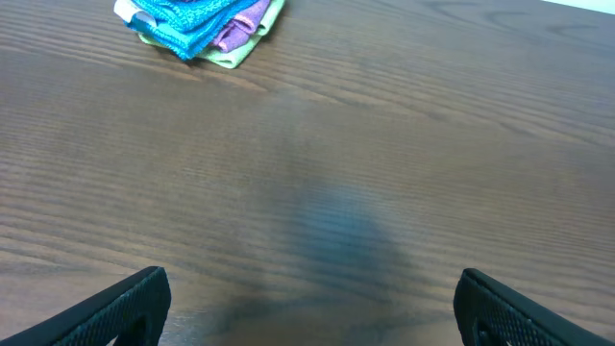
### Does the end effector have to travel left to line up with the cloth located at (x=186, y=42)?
Yes.

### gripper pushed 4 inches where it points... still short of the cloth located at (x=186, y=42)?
Yes.

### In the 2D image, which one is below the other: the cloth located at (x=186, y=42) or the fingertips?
The fingertips.

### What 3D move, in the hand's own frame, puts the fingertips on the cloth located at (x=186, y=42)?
Left 4.1 inches / up 2.2 inches / forward 8.4 inches.

